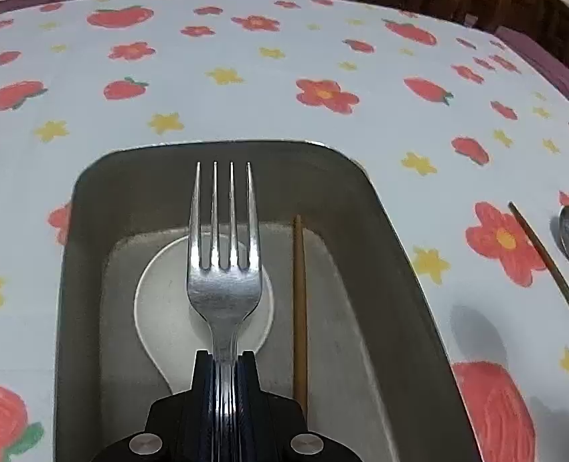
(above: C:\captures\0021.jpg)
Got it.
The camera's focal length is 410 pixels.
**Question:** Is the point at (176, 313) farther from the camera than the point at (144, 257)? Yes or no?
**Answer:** no

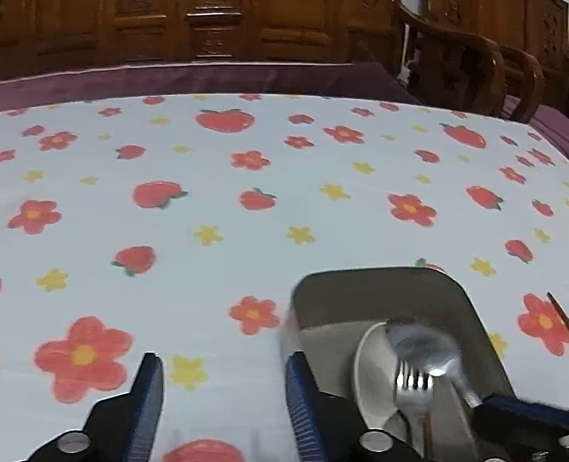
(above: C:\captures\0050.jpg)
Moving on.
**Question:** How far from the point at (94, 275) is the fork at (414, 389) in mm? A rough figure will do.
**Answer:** Estimated: 254 mm.

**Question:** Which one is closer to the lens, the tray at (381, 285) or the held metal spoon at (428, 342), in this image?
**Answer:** The held metal spoon is closer to the camera.

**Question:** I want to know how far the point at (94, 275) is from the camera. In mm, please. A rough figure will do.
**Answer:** I'd estimate 302 mm.

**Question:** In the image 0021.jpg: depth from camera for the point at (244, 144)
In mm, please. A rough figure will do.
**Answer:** Depth: 178 mm.

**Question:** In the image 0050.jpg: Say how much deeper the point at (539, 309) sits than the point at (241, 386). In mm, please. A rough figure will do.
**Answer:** Around 84 mm, I think.

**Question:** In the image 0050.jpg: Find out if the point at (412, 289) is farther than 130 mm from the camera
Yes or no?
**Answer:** yes

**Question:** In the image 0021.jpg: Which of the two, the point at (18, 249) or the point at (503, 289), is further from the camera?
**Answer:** My answer is the point at (503, 289).

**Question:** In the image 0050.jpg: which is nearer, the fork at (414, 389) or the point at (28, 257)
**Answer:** I'd say the fork at (414, 389).

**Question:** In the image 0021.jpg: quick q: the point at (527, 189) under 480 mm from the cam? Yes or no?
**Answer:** yes

